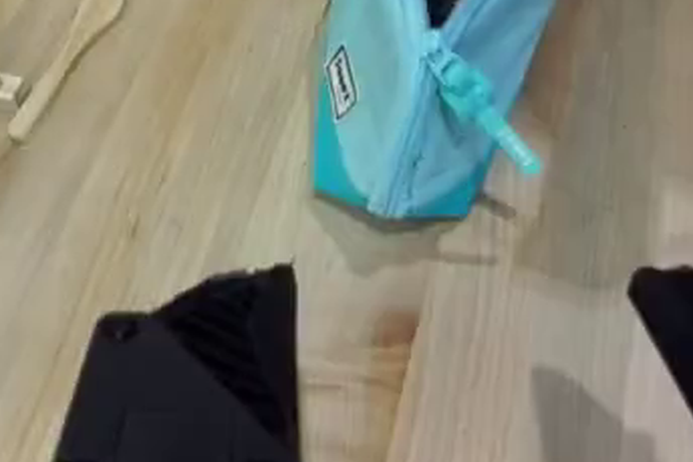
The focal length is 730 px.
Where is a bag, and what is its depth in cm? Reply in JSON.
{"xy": [420, 87], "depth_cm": 28.7}
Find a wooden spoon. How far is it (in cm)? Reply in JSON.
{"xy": [97, 13], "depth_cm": 42.7}
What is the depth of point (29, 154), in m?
0.392
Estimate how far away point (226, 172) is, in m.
0.376
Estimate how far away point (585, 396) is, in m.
0.312
